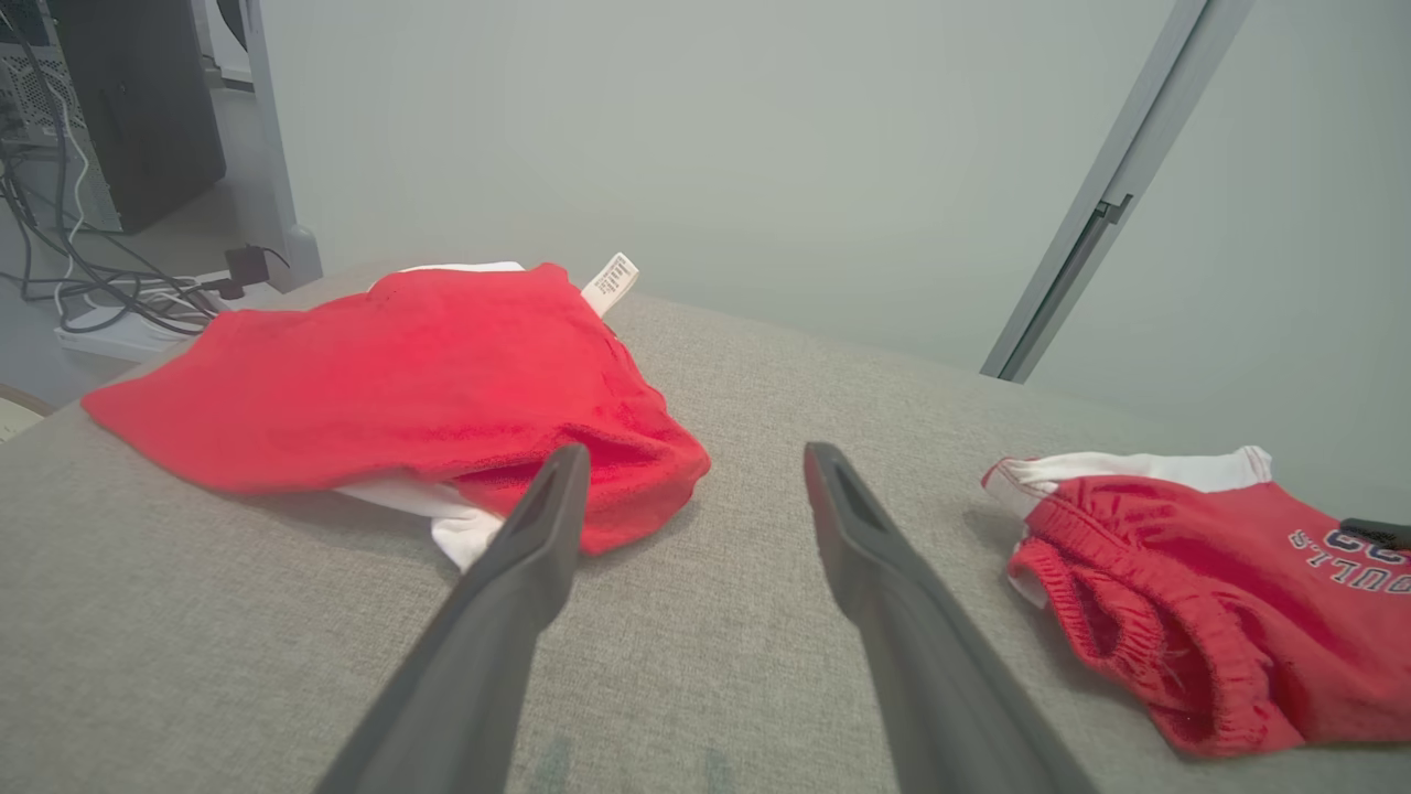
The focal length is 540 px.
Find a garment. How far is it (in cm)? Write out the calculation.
Location: (385, 374)
Endpoints: (141, 453), (660, 392)
Apparent span = sqrt((660 - 141)^2 + (453 - 392)^2) = 523 px
Real span: about 21.5 cm
Distance = focal length * real span / apparent span = 540 * 21.5 / 523 = 22.2 cm
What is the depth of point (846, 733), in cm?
17.3
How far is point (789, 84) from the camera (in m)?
0.57
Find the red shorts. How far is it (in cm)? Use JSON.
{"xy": [1201, 594], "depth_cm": 18.5}
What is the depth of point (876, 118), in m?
0.58
